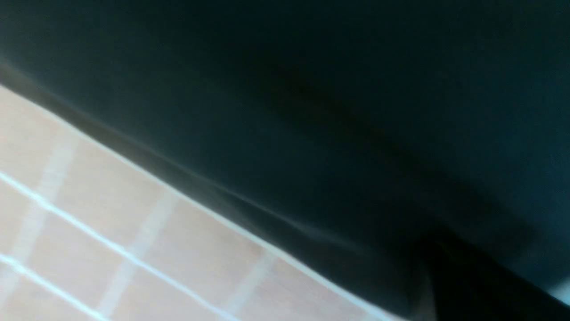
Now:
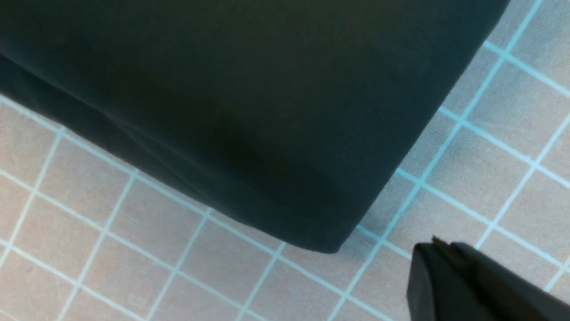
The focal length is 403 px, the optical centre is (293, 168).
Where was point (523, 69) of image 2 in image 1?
out of view
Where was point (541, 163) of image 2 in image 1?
out of view
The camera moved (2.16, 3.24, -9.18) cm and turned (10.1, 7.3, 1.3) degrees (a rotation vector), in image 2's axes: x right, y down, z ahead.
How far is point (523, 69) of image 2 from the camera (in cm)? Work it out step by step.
In image 1: out of view, so can't triangulate
Estimated depth ≈ 21.2 cm
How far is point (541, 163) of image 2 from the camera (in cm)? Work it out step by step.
In image 1: out of view, so can't triangulate
Estimated depth ≈ 21.9 cm
